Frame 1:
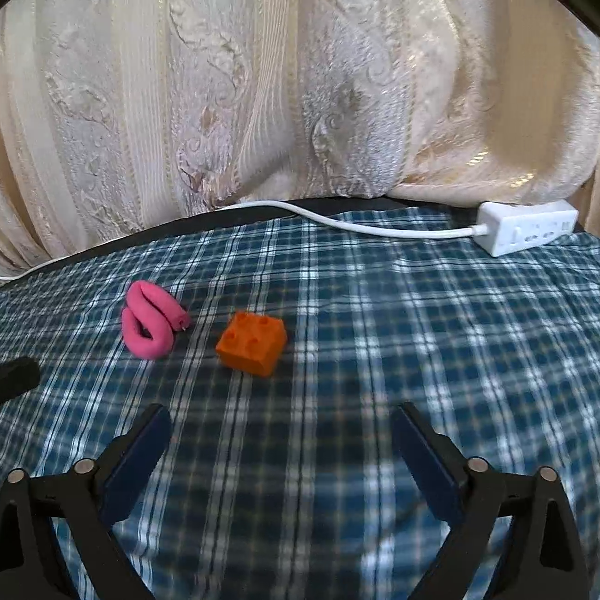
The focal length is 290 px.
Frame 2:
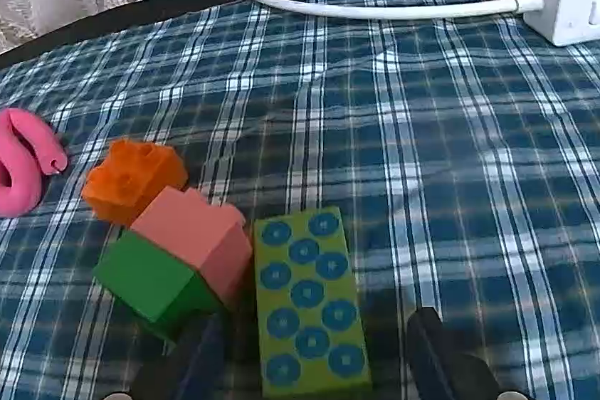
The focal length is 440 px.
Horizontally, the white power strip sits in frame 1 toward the right.
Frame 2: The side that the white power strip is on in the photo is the right.
